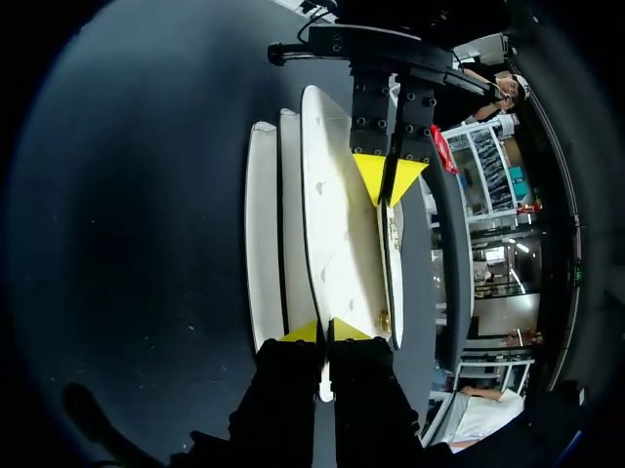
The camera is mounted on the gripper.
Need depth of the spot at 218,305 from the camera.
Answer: ~4.5 inches
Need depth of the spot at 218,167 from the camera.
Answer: ~4.9 inches
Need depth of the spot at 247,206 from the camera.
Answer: ~5.4 inches
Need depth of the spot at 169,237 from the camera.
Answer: ~3.8 inches
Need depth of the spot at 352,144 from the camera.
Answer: ~4.6 inches
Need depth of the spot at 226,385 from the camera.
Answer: ~4.1 inches
